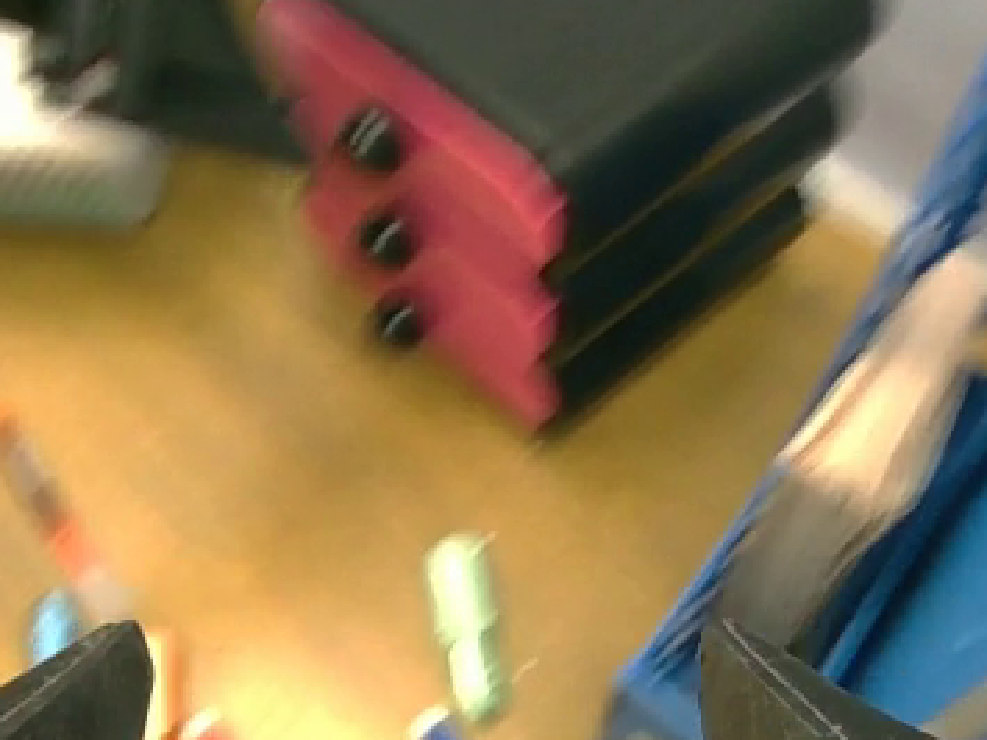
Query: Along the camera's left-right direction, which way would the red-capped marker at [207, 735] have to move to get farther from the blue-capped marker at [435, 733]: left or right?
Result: left
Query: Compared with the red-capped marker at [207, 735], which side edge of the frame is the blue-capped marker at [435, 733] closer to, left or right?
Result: right
